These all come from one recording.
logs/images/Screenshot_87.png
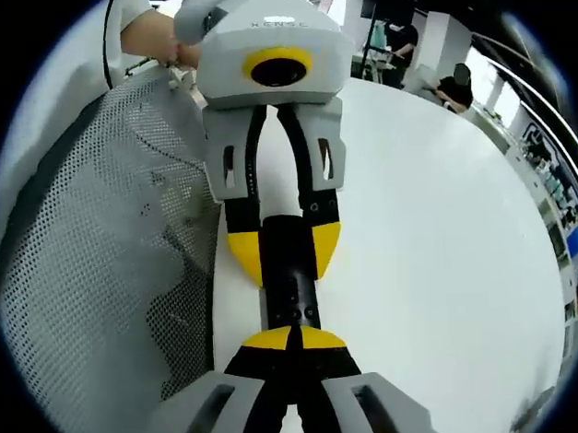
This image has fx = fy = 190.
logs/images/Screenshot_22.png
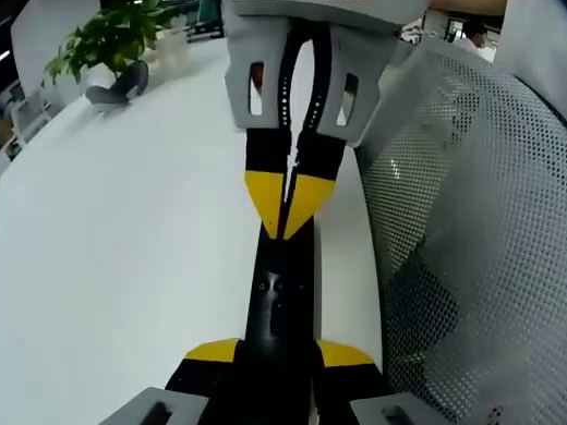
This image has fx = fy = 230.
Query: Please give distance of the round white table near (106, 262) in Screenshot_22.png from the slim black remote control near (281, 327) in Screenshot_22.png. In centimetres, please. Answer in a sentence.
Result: That's roughly 16.1cm.
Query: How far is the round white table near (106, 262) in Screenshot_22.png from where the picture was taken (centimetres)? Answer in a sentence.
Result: The round white table near (106, 262) in Screenshot_22.png sits about 15.4cm away.
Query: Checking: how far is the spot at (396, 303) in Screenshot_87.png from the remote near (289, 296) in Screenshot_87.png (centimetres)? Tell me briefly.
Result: About 9.8cm, straight-line.
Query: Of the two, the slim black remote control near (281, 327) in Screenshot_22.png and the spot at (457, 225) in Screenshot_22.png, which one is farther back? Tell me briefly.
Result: the spot at (457, 225) in Screenshot_22.png
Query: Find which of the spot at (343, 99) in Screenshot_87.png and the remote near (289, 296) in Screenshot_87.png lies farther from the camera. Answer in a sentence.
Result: My answer is the spot at (343, 99) in Screenshot_87.png.
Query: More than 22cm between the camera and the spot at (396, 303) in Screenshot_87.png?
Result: no
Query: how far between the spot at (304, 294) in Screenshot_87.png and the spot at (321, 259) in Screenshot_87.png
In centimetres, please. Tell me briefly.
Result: Around 3.0cm.
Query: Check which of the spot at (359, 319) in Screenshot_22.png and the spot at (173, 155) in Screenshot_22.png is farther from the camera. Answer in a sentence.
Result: The spot at (173, 155) in Screenshot_22.png, it's more distant.
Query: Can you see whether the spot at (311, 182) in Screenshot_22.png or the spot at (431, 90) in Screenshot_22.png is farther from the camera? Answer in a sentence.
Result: I'd go with the spot at (431, 90) in Screenshot_22.png.
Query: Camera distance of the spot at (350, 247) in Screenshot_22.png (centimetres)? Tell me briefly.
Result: Estimated at 16.4cm.
